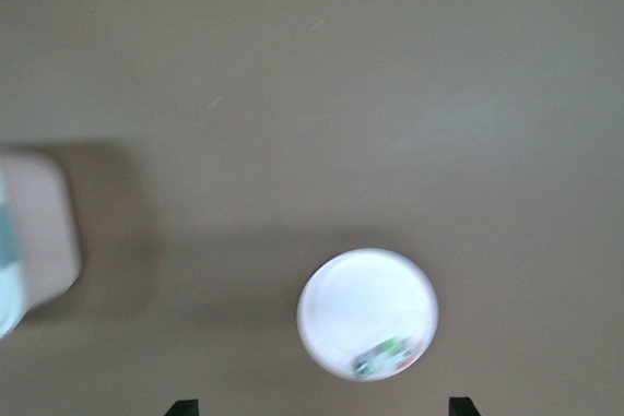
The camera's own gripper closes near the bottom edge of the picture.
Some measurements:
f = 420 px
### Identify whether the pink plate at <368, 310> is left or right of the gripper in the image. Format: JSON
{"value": "right"}

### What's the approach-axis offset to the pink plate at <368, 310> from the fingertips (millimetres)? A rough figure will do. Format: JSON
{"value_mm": 420}

